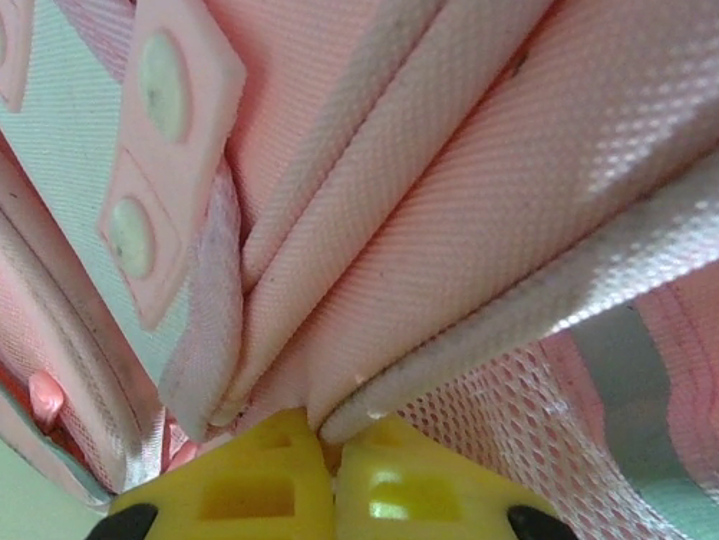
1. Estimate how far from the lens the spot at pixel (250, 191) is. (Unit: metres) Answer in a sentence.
The spot at pixel (250, 191) sits 0.080 metres from the camera.
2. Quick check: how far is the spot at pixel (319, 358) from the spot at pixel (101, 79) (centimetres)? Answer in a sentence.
The spot at pixel (101, 79) lies at a distance from the spot at pixel (319, 358) of about 5.6 centimetres.
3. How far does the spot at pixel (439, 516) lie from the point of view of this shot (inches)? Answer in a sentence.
Seen from the camera, the spot at pixel (439, 516) lies at a depth of 2.9 inches.
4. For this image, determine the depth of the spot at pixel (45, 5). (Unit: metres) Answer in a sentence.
Seen from the camera, the spot at pixel (45, 5) lies at a depth of 0.086 metres.
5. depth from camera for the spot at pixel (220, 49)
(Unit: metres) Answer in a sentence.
From the lens, the spot at pixel (220, 49) is about 0.069 metres away.
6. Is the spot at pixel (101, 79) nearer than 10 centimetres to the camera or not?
yep
